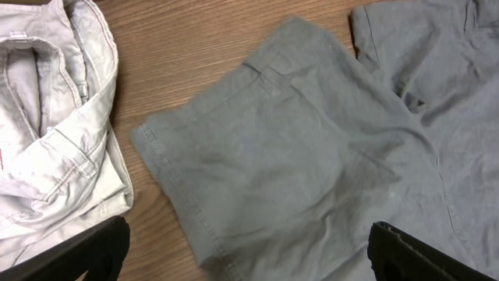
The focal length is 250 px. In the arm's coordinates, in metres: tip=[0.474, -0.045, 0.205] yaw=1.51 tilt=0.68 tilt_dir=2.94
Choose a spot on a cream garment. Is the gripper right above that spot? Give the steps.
Cream garment: at (66, 183)
Where the gripper would land: (228, 207)
Error right in the image ≈ -0.146 m
Error up in the image ≈ 0.021 m
Image right, in the arm's axes = (cos(yaw), sin(yaw)) = (cos(1.51), sin(1.51)) = (0.061, 0.998)
Image up, in the arm's axes = (-sin(yaw), cos(yaw)) = (-0.998, 0.061)
Move = error right × image right + error up × image up = -0.146 × (0.061, 0.998) + 0.021 × (-0.998, 0.061) = (-0.030, -0.144) m
New position = tip + move = (0.474, -0.045) + (-0.030, -0.144) = (0.444, -0.189) m
Length of the move = √((-0.030)² + (-0.144)²) = 0.147 m
Lined up (within 0.02 m)? 0.147 ≥ 0.02, so no
